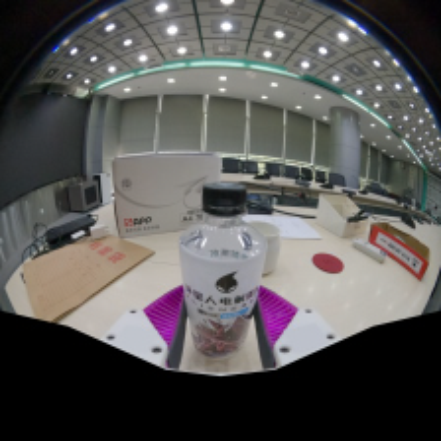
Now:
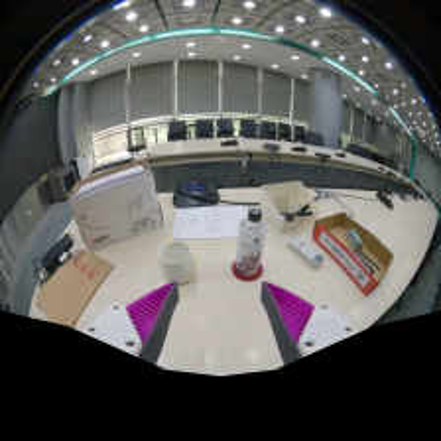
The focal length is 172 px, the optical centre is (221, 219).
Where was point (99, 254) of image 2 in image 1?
[132, 240]
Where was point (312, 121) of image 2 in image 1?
[333, 163]
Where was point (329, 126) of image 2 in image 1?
[350, 168]
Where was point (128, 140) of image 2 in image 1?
hidden
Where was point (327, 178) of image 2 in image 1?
hidden
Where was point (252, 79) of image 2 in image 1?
[278, 121]
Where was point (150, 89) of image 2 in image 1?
[180, 121]
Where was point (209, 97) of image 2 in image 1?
[236, 137]
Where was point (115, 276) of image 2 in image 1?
[155, 264]
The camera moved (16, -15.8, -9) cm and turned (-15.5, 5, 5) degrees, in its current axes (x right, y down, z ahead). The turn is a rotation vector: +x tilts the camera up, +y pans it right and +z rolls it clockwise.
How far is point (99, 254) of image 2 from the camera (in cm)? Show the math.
In image 1: (132, 240)
Lens distortion: too large to triangulate
Depth by eye: about 49.4 cm
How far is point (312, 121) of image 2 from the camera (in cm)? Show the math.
In image 1: (333, 163)
Lens distortion: too large to triangulate
Depth by eye: about 367.4 cm
